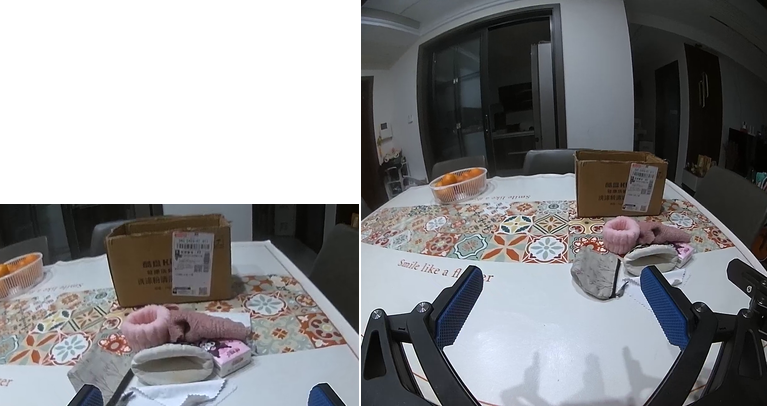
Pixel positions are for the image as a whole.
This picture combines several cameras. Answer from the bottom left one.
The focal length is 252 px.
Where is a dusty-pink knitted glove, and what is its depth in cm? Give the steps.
Location: (216, 327)
Endpoints: (169, 325), (247, 328)
Apparent size = sqrt((247 - 169)^2 + (328 - 325)^2) = 78 px
Physical size: about 10.8 cm
Depth = focal length * physical size / apparent size = 252 * 10.8 / 78 = 34.9 cm
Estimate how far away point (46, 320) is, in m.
0.480
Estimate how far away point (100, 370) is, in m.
0.320
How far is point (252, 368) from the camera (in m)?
0.337
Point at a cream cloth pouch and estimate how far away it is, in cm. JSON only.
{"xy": [173, 365], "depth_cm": 32.1}
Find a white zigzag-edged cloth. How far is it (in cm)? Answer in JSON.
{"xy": [177, 405], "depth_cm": 28.7}
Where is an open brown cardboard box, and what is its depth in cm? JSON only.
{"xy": [169, 264], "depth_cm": 45.2}
